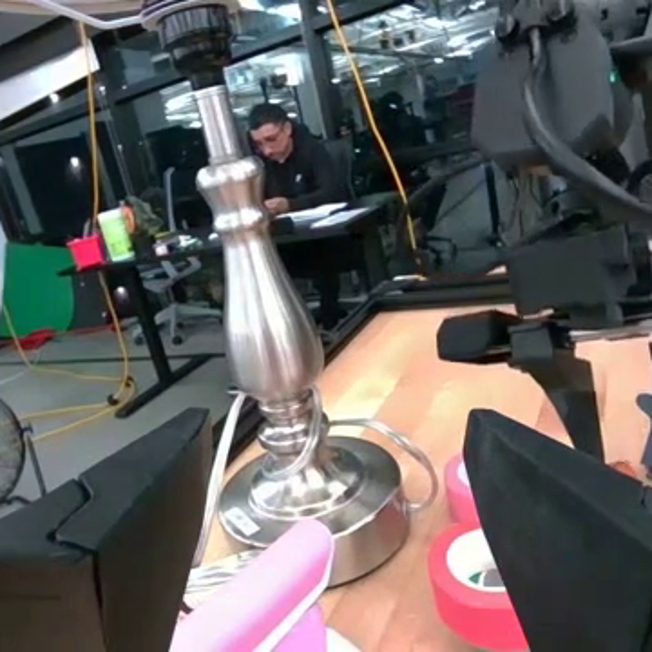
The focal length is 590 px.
Operator: Work out how much the end effector should move sideways and vertically to point at the red roll at (477,613). Roughly is fine.
Robot: right: 79 mm, down: 157 mm
Operator: Advance the TCP 260 mm along its approach direction: would it remain short of the red roll at (477,613)?
Robot: no
